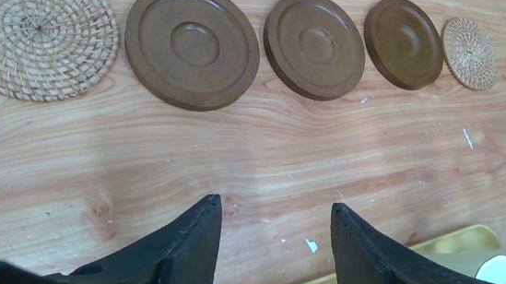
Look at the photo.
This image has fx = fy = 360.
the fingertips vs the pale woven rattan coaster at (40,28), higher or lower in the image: Lower.
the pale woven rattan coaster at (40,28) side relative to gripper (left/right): Left.
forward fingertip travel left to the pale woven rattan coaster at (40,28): 5.8 in.
